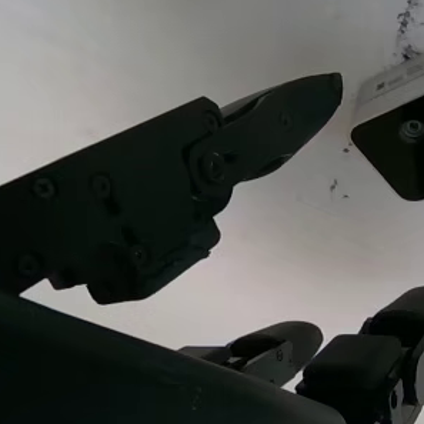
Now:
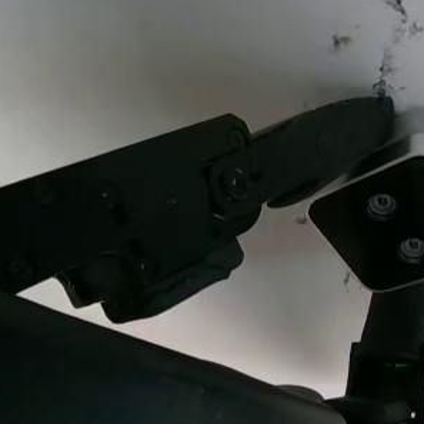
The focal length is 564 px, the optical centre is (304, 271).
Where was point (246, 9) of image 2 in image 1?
out of view
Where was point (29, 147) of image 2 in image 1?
[75, 0]
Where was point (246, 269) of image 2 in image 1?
hidden
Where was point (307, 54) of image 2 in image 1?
out of view
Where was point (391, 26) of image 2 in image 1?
out of view
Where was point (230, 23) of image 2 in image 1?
out of view
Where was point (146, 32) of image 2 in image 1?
out of view
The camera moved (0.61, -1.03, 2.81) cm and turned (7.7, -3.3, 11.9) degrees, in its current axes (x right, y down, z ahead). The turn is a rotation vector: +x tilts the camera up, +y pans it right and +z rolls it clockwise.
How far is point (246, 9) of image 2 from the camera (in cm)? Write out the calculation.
Same point in image 1: out of view, so can't triangulate
Estimated depth ≈ 14.0 cm
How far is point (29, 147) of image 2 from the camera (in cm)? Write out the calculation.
Same point in image 1: (75, 0)
Lens distortion: small
Without the rotation = (75, 0) rotated by (-7.7, 3.3, -11.9) degrees = (82, 138)
Shift in x = 82 - 29 = 53 px
Pixels from centre = 82 - 304 = -222 px
Depth = (focal length · move right - pixels from centre · move ahead) / shift = (564 · 0.61 - (-222) · 2.81) / 53 = (344.04 - (-623.82)) / 53 = 967.86 / 53 = 18.3 cm
